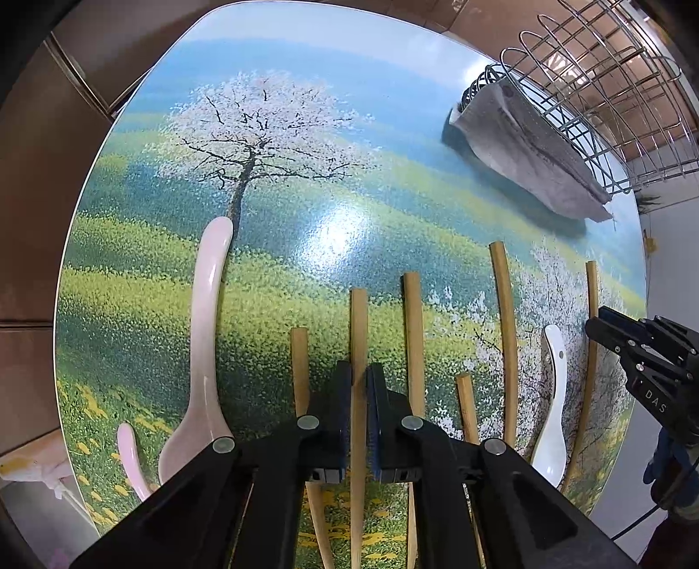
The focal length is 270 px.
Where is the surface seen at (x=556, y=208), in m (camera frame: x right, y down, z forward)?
(0.148, -0.057, 0.148)

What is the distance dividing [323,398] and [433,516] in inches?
2.33

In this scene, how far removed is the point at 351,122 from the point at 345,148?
2.1 centimetres

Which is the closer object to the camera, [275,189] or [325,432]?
[325,432]

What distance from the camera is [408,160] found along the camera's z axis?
0.473 ft

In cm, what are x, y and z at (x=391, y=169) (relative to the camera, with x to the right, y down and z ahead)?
(2.3, -6.5, 14.2)

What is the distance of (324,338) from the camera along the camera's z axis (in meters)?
0.126

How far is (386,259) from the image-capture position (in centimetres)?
13.6

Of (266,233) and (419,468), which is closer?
(419,468)

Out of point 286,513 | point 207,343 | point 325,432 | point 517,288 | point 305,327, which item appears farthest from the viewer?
point 517,288

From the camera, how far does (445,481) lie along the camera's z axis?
0.164 ft

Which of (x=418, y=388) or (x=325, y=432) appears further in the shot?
(x=418, y=388)

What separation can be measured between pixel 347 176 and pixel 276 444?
0.126 m

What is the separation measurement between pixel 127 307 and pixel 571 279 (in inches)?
11.74

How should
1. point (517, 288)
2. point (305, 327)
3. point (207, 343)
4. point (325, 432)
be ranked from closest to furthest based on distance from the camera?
point (325, 432) → point (207, 343) → point (305, 327) → point (517, 288)

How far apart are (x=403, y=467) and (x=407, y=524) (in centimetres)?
12.4

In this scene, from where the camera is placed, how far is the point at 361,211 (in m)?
0.136

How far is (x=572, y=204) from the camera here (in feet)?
0.443

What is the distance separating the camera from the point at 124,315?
0.108 metres

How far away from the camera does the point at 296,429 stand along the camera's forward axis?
0.238 feet

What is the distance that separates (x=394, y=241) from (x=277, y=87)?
12.5cm

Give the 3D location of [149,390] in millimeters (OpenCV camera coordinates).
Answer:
(-106, 54, 107)

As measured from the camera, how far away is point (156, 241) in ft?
0.379
